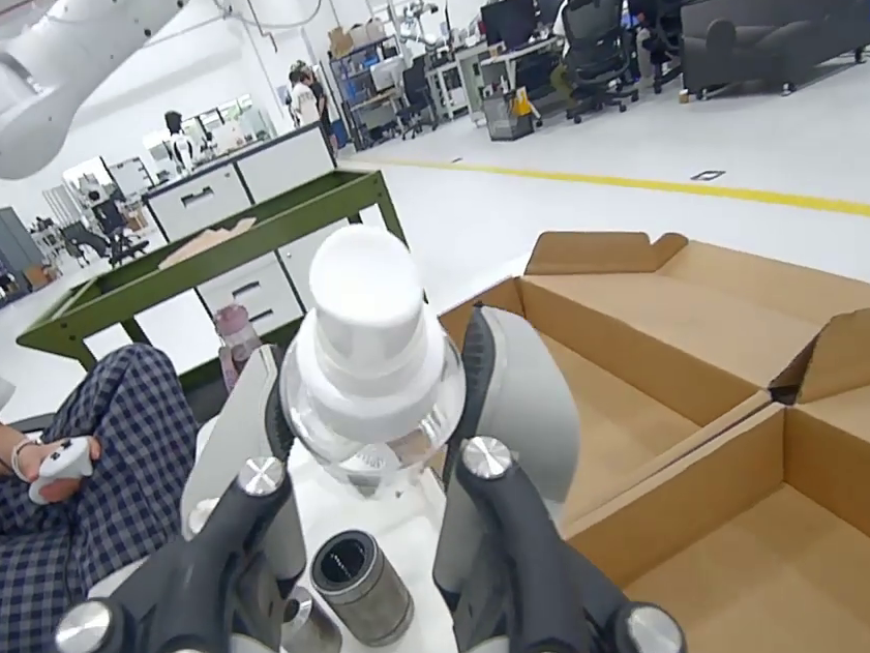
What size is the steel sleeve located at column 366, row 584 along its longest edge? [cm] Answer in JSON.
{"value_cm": 8.6}
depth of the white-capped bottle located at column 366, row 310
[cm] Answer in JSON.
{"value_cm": 8.1}
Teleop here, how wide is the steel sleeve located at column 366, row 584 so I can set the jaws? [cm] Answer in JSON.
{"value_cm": 4.8}
